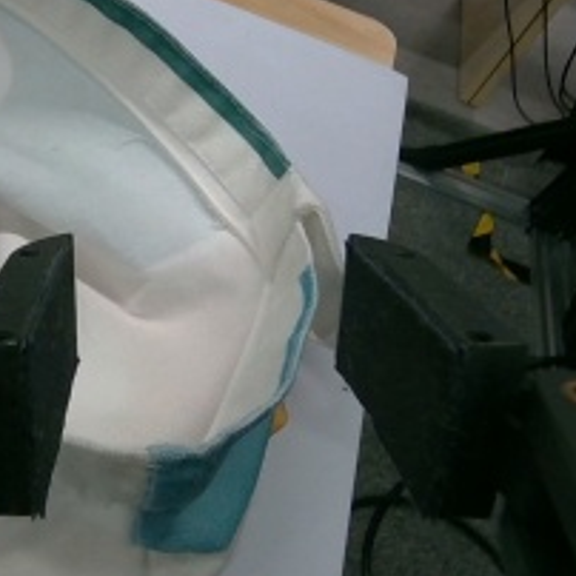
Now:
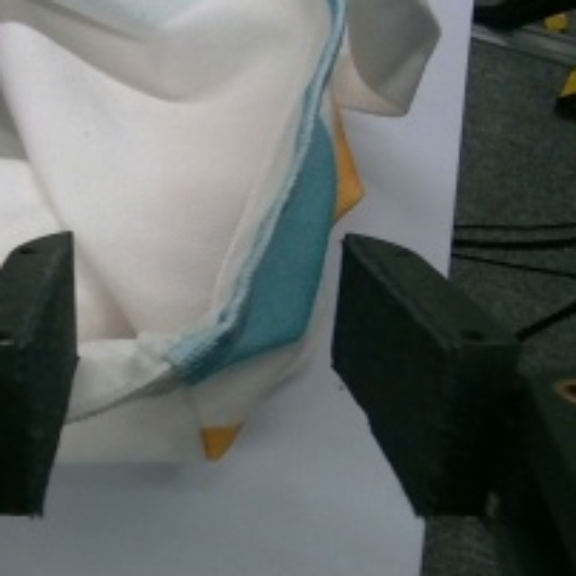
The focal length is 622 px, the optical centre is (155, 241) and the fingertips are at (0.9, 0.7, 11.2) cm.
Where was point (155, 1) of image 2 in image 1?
[142, 250]
